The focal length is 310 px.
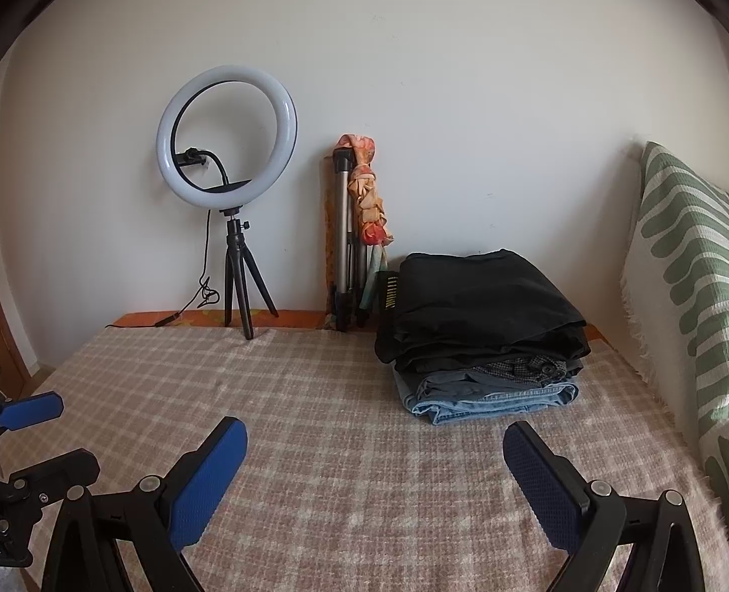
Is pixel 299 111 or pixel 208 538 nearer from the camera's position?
pixel 208 538

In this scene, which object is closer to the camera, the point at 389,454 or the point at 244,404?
the point at 389,454

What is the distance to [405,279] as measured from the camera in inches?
16.39

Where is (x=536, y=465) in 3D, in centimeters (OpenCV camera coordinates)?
(5.2, 5.0, 7.2)

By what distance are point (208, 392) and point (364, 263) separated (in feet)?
1.043

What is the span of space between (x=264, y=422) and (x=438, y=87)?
0.562m

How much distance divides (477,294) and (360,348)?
0.689 feet

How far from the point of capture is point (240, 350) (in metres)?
0.474

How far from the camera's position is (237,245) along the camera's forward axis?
0.496m

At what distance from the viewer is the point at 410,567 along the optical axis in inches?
7.27

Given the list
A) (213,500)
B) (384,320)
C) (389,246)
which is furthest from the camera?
(389,246)

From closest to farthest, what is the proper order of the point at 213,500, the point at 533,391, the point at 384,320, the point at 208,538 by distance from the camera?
the point at 213,500 < the point at 208,538 < the point at 533,391 < the point at 384,320

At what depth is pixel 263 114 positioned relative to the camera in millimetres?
454

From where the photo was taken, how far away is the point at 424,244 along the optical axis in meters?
0.535

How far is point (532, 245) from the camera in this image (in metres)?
0.508

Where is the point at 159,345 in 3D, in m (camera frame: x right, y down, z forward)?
(-0.395, 0.085, 0.490)

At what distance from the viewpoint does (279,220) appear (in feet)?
1.831

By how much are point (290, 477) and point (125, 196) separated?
2.406ft

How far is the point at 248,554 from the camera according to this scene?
7.77 inches

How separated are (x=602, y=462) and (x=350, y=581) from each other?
31.3 cm

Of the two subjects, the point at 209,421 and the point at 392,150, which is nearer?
the point at 209,421

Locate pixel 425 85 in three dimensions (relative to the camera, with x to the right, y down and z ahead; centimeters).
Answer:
(9.5, -35.0, 41.4)

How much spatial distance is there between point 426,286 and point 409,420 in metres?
0.164
